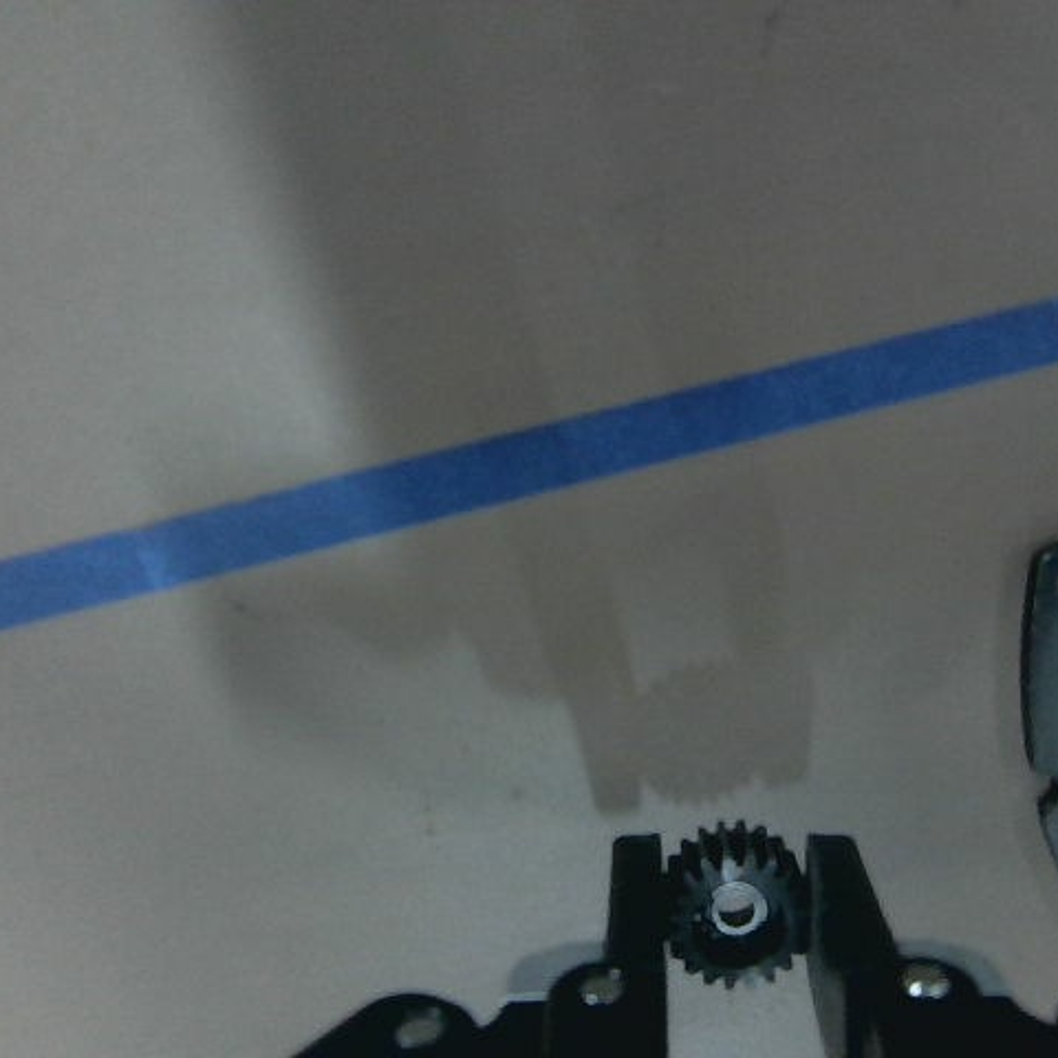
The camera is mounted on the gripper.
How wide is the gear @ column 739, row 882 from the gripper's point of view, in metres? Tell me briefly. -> To fit around the gear @ column 739, row 882, the fingers should spread 0.018 metres.
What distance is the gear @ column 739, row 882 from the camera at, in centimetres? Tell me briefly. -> Along the camera's viewing axis, the gear @ column 739, row 882 is 14.2 centimetres out.
